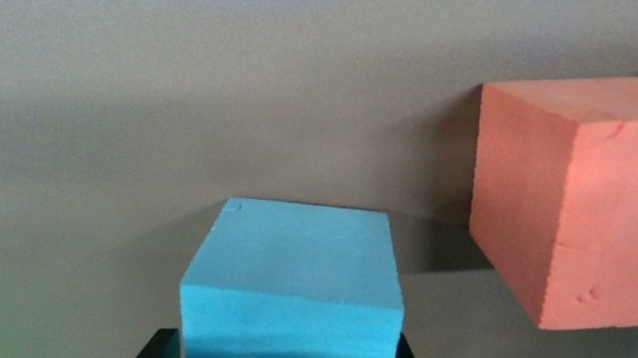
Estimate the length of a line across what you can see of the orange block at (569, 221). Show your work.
True span ≈ 7.7 cm
Endpoints: (569, 80), (569, 329)
Span in the image = 329 − 80 = 249 px
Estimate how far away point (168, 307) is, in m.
0.192
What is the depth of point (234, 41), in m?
0.145
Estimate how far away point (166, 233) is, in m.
0.176
